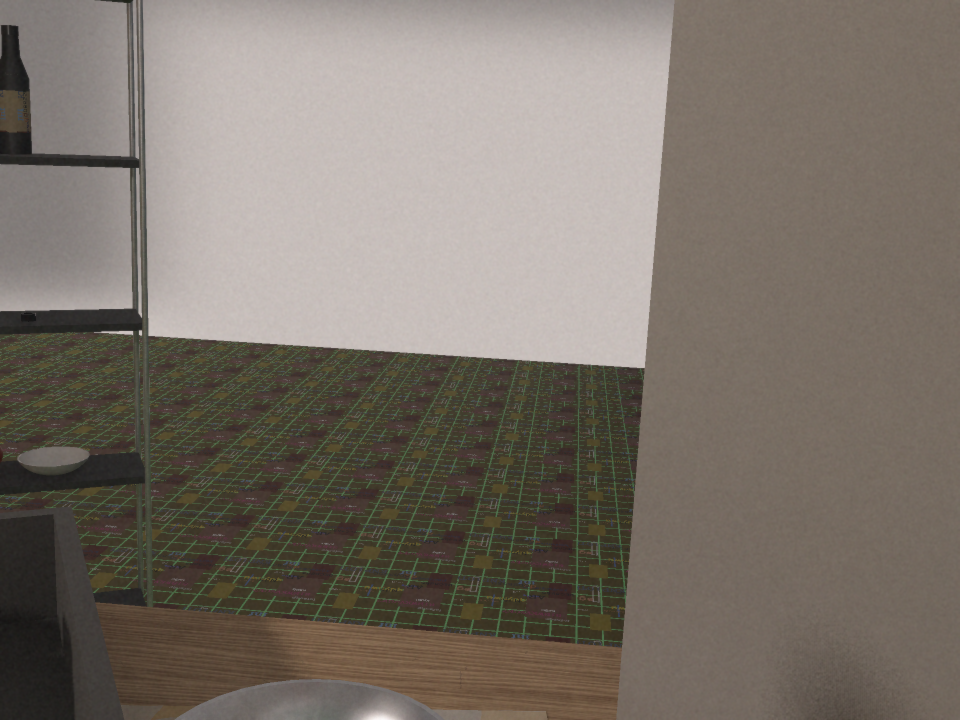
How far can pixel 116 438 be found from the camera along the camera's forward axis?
136.79 inches

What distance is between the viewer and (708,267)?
41.3 centimetres

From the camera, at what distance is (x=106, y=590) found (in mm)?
2371

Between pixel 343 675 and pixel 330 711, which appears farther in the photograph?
pixel 343 675

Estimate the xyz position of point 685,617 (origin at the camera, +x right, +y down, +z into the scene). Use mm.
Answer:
(83, 104, 437)

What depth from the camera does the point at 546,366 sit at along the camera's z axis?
15.908 ft

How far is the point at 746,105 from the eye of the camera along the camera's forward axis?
1.273ft

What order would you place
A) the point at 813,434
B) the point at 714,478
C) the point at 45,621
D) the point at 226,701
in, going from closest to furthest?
the point at 813,434 < the point at 714,478 < the point at 226,701 < the point at 45,621

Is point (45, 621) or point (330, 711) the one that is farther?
point (45, 621)

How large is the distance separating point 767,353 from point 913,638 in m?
0.107

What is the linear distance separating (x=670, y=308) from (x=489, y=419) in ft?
11.443

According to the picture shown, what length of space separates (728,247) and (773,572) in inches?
4.68

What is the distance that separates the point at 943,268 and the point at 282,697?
0.403 m

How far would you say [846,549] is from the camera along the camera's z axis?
0.350 m

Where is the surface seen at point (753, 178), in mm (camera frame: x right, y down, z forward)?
(97, -65, 386)

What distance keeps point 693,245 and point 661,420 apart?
0.245ft

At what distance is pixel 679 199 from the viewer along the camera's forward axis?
42.9 centimetres

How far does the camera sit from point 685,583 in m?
0.436

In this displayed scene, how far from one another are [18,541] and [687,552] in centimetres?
46.3

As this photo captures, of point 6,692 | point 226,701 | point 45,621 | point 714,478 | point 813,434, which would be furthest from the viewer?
point 45,621

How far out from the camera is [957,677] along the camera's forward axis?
310 millimetres

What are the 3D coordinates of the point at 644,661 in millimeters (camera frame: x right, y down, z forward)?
(71, 130, 468)
